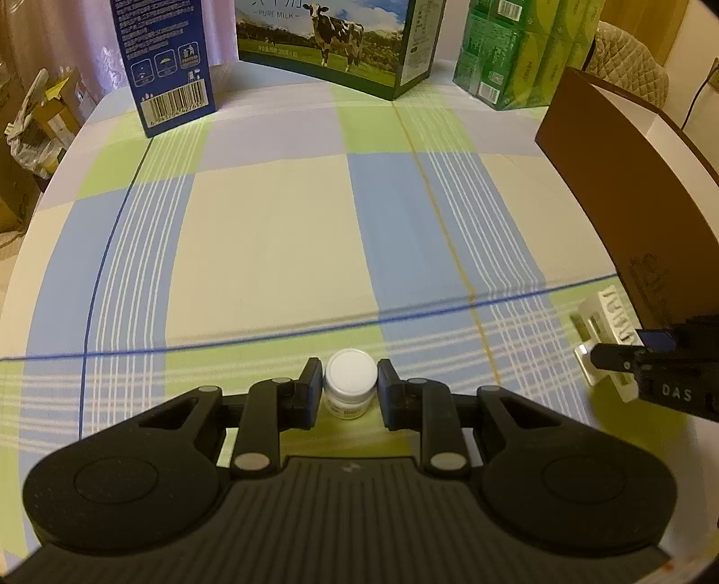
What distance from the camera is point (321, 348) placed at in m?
0.209

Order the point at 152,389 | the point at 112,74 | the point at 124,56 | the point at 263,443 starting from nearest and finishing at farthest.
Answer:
the point at 263,443 < the point at 152,389 < the point at 124,56 < the point at 112,74

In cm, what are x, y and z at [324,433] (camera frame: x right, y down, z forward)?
(-1.5, 8.6, 18.1)

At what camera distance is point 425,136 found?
1.103 ft

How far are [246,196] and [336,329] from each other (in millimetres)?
141

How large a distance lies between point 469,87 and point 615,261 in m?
0.314

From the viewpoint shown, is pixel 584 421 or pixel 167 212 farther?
pixel 167 212

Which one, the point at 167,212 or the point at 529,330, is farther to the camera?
the point at 167,212

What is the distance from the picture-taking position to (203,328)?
0.209m

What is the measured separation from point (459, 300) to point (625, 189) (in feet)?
0.708

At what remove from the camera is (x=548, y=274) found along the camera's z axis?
253 millimetres

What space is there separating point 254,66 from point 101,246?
35.4cm

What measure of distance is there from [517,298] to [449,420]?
193 mm

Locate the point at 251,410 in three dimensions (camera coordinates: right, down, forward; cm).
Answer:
(-2.7, 3.4, 8.3)

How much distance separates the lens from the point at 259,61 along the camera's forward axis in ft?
1.358

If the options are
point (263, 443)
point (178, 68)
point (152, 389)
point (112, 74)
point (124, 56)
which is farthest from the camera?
point (112, 74)

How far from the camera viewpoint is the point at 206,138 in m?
0.313

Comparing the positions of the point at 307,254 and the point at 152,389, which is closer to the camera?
the point at 152,389

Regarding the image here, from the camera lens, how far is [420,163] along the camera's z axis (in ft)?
1.017

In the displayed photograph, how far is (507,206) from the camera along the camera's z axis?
29.1cm

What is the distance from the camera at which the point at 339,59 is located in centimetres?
35.7

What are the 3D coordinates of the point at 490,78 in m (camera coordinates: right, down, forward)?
(0.190, -0.283, 0.368)

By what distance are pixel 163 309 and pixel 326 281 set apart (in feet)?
0.392
